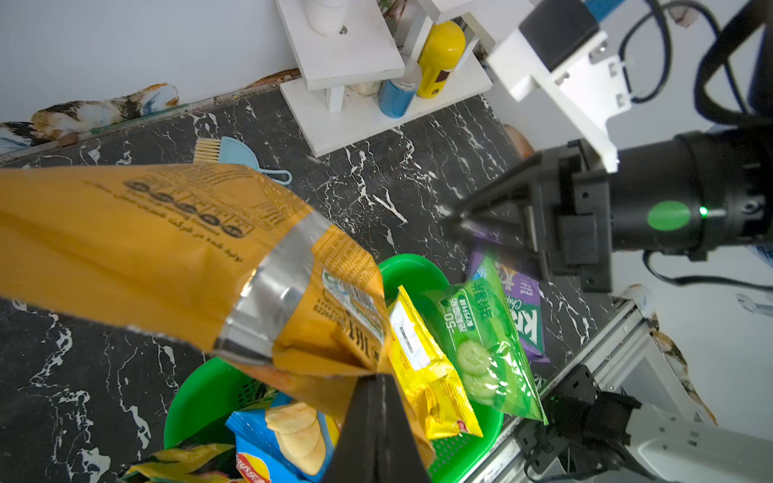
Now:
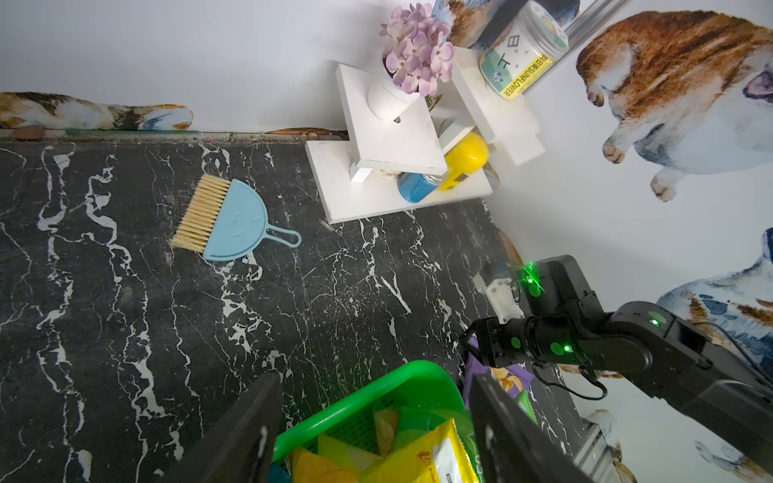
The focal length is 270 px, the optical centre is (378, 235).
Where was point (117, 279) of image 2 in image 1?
hidden
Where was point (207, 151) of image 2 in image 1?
[196, 118]
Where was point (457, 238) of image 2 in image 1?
[453, 143]
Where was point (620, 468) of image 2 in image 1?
[657, 336]
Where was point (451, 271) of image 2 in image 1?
[449, 177]
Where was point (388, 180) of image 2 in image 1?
[367, 101]
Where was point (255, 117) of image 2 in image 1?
[229, 75]
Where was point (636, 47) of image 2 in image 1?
out of view
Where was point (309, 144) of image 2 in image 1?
[283, 87]
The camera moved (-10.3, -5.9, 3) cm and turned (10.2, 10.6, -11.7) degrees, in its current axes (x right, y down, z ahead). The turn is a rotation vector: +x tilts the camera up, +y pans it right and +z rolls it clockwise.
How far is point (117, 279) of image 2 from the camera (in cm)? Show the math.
Same point in image 1: hidden, so can't triangulate
Estimated depth ≈ 31.3 cm
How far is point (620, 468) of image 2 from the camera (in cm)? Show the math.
Same point in image 1: (657, 336)
Lens distortion: small, but non-square pixels can throw off triangulation
Estimated depth ≈ 59.0 cm
